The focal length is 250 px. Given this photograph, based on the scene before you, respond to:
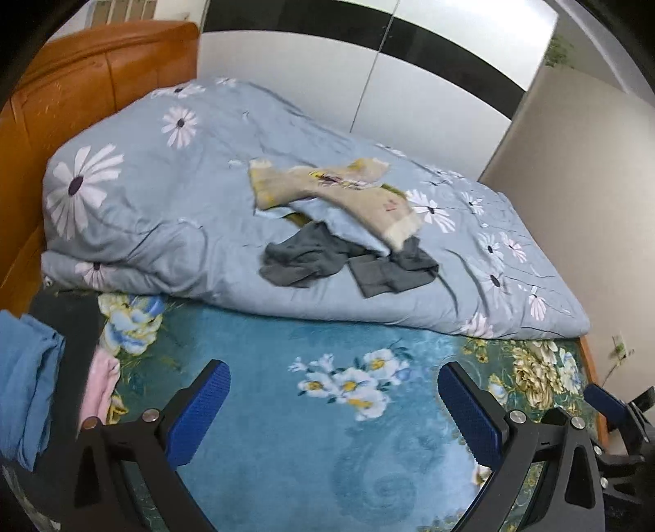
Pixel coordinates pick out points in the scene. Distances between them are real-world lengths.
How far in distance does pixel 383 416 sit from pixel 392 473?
113 millimetres

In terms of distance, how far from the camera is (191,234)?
0.420 m

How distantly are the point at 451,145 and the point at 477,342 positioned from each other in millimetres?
1236

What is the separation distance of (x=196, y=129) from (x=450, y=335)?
92.2 centimetres

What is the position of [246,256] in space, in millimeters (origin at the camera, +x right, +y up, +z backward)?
(-154, 52, -442)

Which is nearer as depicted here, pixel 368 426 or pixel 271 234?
pixel 368 426

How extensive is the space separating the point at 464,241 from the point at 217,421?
2.600 feet

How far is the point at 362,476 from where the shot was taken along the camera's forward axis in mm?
333

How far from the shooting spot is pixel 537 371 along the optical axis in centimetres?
54.3

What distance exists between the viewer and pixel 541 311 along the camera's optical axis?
2.032 ft

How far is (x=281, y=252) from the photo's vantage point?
1.446 feet

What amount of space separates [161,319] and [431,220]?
757 millimetres

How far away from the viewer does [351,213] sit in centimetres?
52.2

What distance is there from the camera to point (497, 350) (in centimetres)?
55.5

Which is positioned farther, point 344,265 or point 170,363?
point 344,265

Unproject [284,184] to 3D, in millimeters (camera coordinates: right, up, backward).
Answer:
(-107, 234, -547)

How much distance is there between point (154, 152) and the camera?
460 mm

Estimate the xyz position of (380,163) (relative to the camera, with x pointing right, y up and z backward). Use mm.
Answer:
(188, 458, -855)

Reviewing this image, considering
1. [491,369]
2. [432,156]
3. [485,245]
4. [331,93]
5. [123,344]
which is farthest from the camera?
[432,156]

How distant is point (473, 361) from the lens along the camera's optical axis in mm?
515

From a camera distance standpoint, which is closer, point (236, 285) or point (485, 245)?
point (236, 285)

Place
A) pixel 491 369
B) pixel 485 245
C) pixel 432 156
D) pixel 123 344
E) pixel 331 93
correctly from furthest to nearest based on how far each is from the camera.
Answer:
1. pixel 432 156
2. pixel 331 93
3. pixel 485 245
4. pixel 491 369
5. pixel 123 344

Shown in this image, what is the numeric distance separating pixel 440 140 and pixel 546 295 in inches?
41.12
